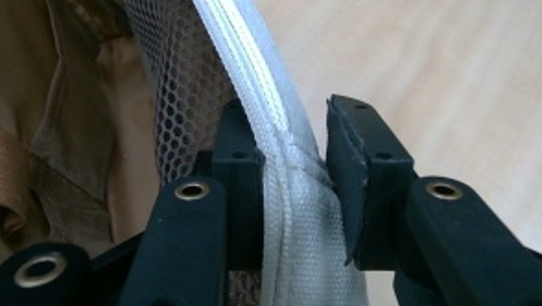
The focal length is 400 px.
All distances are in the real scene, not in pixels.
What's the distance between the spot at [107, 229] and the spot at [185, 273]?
152 mm

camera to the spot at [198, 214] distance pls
69 mm

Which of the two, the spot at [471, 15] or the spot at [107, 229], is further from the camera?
the spot at [471, 15]

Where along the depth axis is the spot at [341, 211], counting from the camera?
96 mm

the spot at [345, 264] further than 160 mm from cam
no

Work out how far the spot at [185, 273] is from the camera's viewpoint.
57 mm

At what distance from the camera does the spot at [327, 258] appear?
90 mm

